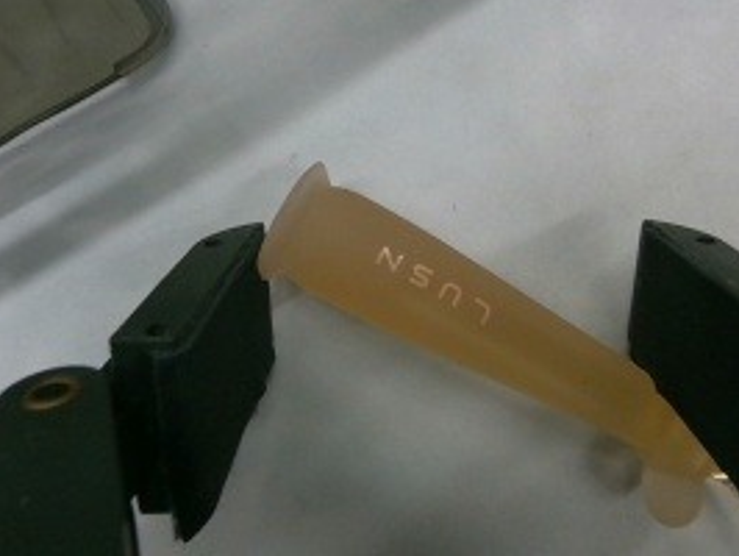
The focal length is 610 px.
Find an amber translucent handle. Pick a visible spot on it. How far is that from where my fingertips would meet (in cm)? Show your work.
Where the fingertips would meet: pixel (456, 262), depth ≈ 11.4 cm
Amber translucent handle: pixel (343, 246), depth ≈ 8.4 cm
Forward = object depth − fingertip depth = 8.4 − 11.4 = -3.0 cm
Right of the fingertips ≈ -1.8 cm
Down from the fingertips ≈ -0.4 cm
Straight-line distance = √(forward² + right² + down²) = √((-3.0)² + (-1.8)² + (-0.4)²) = 3.5 cm
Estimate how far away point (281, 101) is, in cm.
11.4
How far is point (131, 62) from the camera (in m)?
0.111
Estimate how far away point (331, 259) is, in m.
0.084
